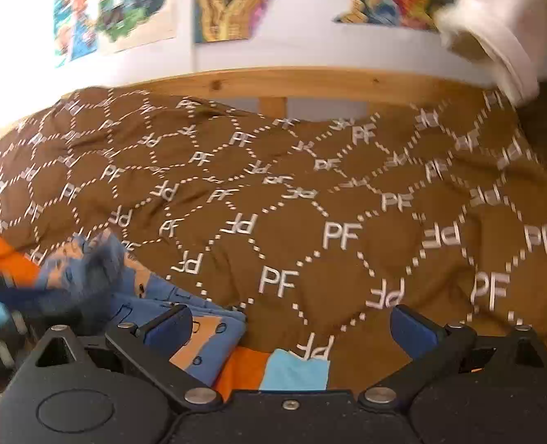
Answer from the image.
nearer of pixel (228,213) and pixel (141,282): pixel (141,282)
pixel (263,83) z-depth (inches): 19.8
camera range gap pixel (461,140) over pixel (414,224) (inches): 1.8
pixel (289,374) depth (from camera) (inches): 8.0
spatial distance pixel (228,213) to pixel (461,140) (inches): 11.2
distance pixel (289,374) to pixel (141,282) (inches): 6.7
pixel (146,200) depth from viewpoint (inches): 15.1
